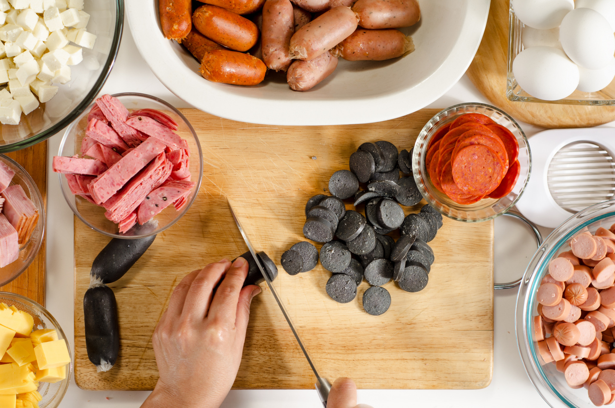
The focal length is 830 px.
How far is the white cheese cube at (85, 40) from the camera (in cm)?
80.5
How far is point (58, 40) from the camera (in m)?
0.80
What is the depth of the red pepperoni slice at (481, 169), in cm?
79.7
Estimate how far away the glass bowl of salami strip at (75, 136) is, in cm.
80.8
